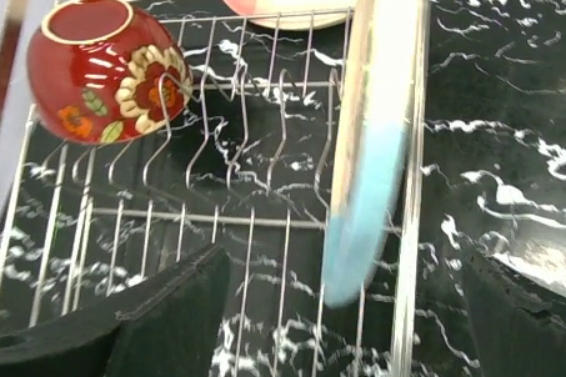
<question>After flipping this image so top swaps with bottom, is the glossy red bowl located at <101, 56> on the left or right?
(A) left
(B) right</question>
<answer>A</answer>
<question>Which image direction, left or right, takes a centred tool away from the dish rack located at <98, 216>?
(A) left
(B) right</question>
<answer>B</answer>
